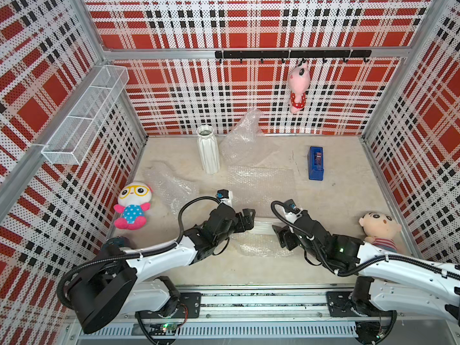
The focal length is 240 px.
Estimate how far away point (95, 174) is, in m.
0.894
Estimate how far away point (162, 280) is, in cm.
66.1
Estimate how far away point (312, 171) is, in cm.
104.2
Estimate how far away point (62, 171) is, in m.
0.730
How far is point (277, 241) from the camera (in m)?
0.888
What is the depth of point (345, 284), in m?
0.805
